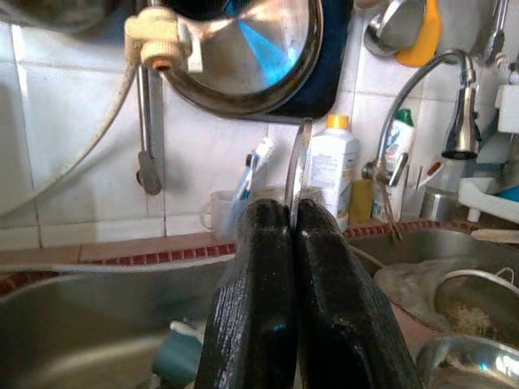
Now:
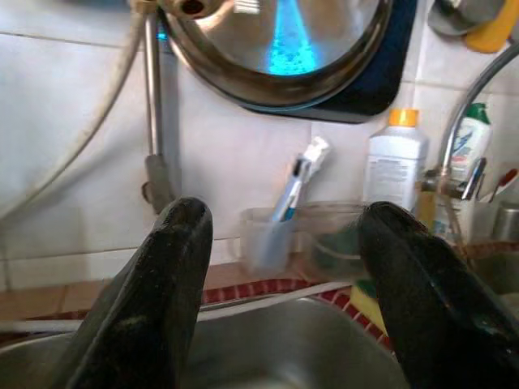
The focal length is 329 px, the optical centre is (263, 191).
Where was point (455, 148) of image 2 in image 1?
[388, 144]
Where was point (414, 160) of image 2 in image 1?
[342, 154]
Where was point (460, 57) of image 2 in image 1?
[393, 71]
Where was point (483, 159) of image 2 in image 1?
[405, 154]
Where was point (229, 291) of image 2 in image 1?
[200, 251]
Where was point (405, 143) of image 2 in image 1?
[335, 142]
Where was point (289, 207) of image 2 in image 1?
[245, 189]
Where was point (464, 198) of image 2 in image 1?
[391, 185]
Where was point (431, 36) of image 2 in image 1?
[367, 55]
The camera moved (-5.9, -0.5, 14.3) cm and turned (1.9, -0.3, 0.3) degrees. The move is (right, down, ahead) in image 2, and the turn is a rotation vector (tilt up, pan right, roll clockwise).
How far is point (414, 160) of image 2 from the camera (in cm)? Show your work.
In image 1: (342, 154)
Lens distortion: small
Corrected for the turn = (342, 154) rotated by (-1.9, 0.3, -0.3) degrees = (343, 165)
Shift in x = 343 - 414 = -71 px
Pixels from centre = 343 - 263 = 80 px
Depth = (focal length · move right - pixels from centre · move ahead) / shift = (329 · (-5.9) - 80 · 14.3) / (-71) = (-1941.1 - 1144) / (-71) = -3085.1 / (-71) = 43.5 cm
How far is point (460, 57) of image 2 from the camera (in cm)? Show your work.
In image 1: (393, 71)
Lens distortion: small
Corrected for the turn = (393, 71) rotated by (-1.9, 0.3, -0.3) degrees = (393, 82)
Shift in x = 393 - 460 = -67 px
Pixels from centre = 393 - 263 = 130 px
Depth = (focal length · move right - pixels from centre · move ahead) / shift = (329 · (-5.9) - 130 · 14.3) / (-67) = (-1941.1 - 1859) / (-67) = -3800.1 / (-67) = 56.7 cm
